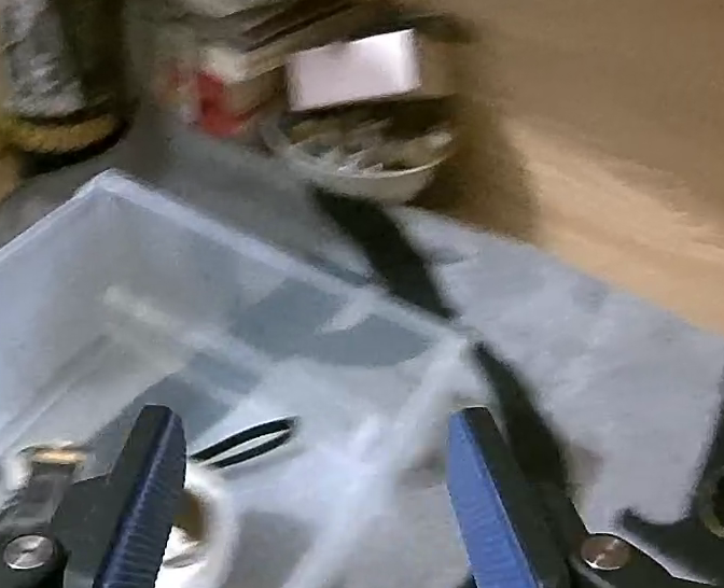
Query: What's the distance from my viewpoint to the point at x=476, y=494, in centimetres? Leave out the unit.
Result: 10.0
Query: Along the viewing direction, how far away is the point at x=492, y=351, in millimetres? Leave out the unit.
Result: 318
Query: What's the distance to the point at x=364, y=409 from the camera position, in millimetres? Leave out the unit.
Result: 261
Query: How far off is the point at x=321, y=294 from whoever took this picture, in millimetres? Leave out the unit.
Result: 231
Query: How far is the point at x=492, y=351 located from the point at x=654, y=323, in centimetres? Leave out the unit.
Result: 10.2
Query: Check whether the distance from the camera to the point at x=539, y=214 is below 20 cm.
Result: no
